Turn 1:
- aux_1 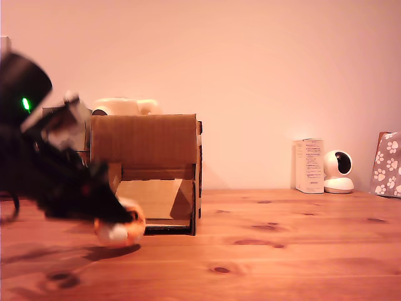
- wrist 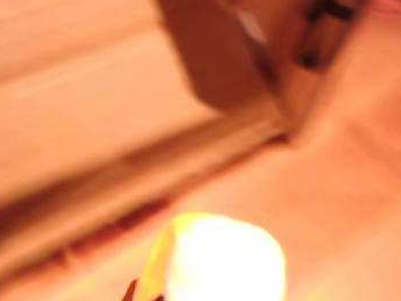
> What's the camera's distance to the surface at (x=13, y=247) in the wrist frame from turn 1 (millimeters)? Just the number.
167
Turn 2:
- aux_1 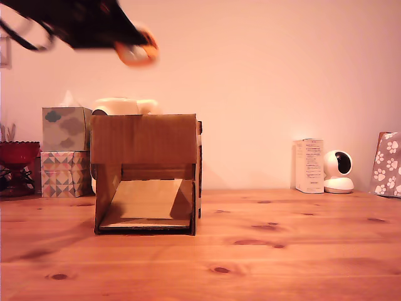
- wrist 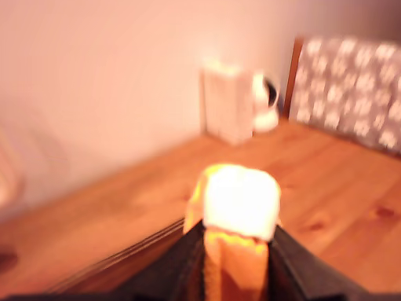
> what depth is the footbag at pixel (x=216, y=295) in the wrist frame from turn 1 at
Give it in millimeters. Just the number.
101
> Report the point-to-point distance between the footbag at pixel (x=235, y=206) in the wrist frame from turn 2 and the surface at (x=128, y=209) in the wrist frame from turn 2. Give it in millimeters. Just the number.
483
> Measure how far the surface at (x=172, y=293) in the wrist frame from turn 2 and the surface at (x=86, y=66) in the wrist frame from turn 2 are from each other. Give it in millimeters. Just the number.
530
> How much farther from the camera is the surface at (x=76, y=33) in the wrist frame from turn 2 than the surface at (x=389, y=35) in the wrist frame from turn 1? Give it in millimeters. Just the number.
256
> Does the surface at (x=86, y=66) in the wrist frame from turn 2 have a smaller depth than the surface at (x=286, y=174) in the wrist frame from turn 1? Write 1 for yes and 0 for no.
0
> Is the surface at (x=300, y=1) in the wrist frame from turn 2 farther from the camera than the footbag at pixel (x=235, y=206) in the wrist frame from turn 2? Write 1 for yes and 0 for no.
1
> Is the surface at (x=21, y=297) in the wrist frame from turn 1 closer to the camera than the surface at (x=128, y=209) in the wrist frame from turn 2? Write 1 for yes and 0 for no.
1
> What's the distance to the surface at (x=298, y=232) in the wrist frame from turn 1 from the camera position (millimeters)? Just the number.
190
